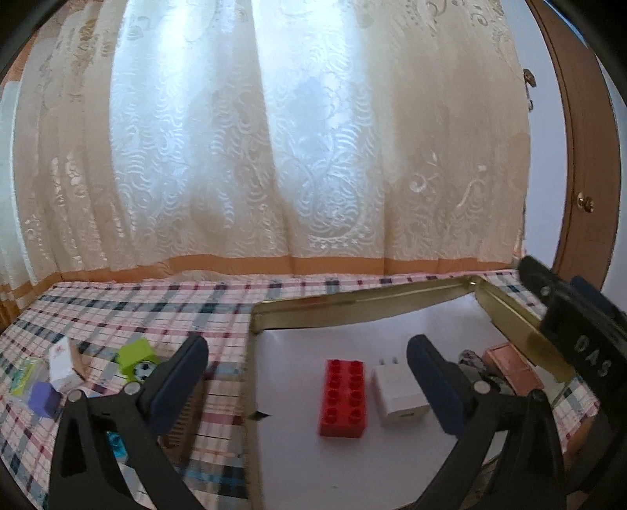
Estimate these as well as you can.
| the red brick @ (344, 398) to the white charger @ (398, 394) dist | 0.04m |
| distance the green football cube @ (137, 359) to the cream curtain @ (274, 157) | 0.29m |
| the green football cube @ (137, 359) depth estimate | 0.17m |
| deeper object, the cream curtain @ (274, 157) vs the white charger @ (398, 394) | The cream curtain |
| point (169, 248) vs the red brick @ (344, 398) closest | The red brick @ (344, 398) |
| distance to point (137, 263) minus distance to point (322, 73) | 0.12m |
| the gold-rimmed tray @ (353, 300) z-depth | 0.25m |
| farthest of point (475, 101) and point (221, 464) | Point (475, 101) |
